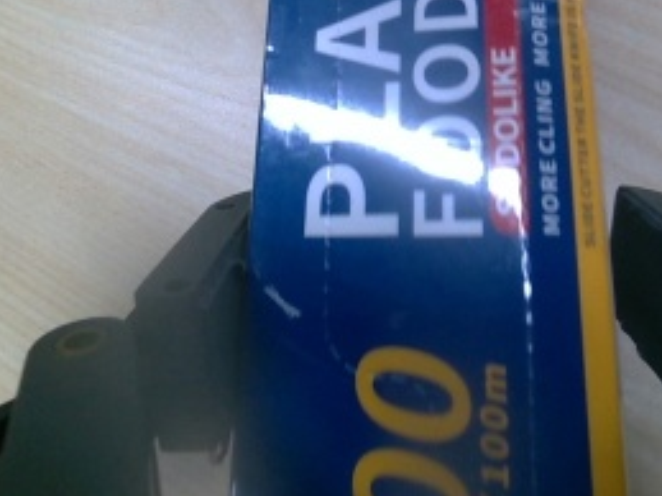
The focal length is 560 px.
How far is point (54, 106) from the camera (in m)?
0.15
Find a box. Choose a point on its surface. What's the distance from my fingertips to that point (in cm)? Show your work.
Where the fingertips would meet: pixel (436, 223), depth ≈ 11.2 cm
Box: pixel (428, 361), depth ≈ 6.2 cm
Forward = object depth - fingertip depth = 6.2 - 11.2 = -5.0 cm
Right of the fingertips ≈ -0.5 cm
Down from the fingertips ≈ 1.2 cm
Total distance = √(forward² + right² + down²) = √((-5.0)² + (-0.5)² + 1.2²) = 5.2 cm
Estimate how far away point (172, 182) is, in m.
0.14
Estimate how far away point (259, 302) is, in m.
0.07
